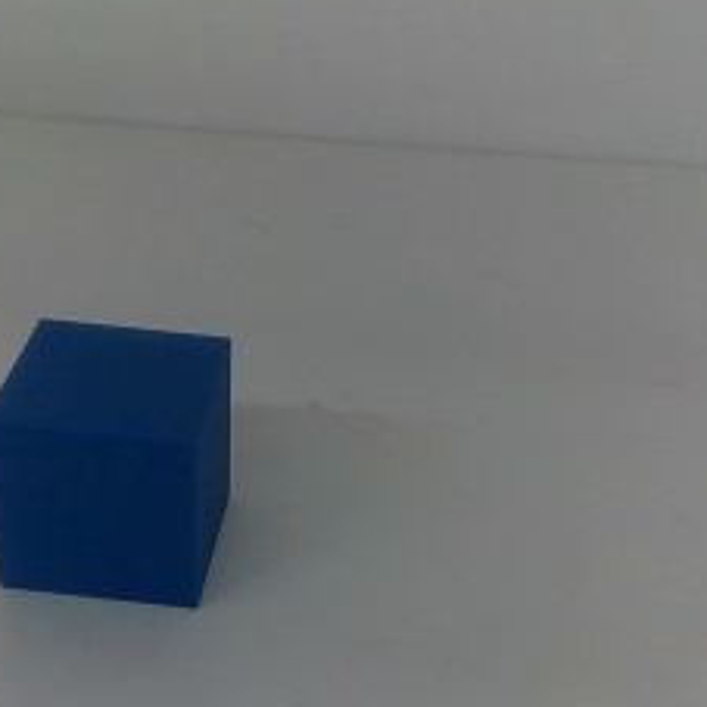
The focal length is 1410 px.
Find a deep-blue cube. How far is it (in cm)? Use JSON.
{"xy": [110, 409], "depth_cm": 34.5}
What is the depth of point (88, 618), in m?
0.362
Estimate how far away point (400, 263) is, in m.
0.537
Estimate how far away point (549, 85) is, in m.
0.617
